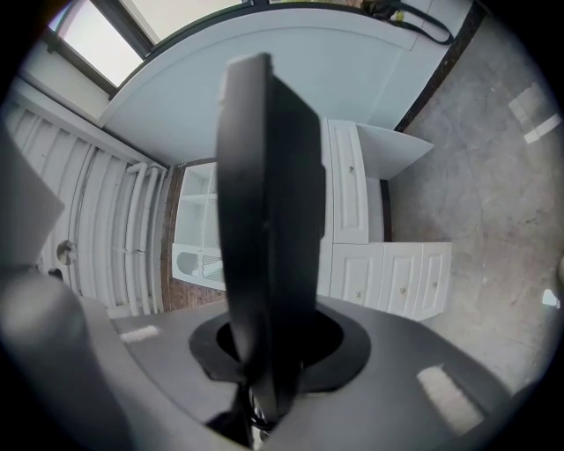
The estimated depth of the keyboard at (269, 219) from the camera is 4.5 cm.
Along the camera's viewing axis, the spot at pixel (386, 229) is 103.0 cm out.
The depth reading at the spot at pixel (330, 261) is 47.6 cm.
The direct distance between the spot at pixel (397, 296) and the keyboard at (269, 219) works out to 69.9 cm.
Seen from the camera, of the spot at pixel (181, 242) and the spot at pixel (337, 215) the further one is the spot at pixel (181, 242).
